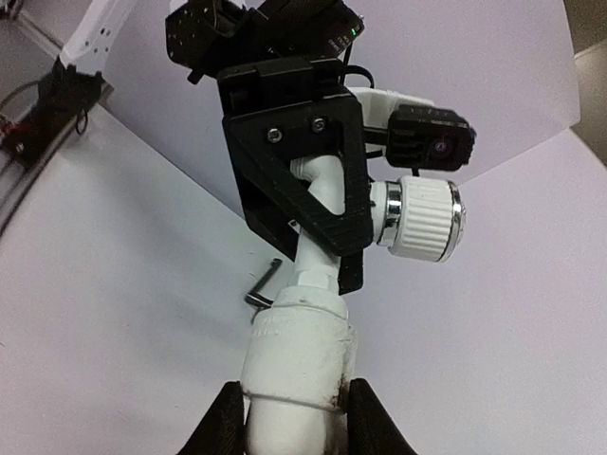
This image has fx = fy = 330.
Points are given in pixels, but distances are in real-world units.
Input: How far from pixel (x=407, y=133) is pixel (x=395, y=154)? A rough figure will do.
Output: roughly 17 mm
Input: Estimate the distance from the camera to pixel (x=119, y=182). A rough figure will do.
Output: roughly 556 mm
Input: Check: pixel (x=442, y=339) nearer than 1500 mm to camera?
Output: yes
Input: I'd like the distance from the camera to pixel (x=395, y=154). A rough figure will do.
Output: roughly 188 mm
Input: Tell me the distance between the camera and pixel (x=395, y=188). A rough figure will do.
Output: roughly 133 mm
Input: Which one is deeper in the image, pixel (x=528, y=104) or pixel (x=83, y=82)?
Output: pixel (x=528, y=104)
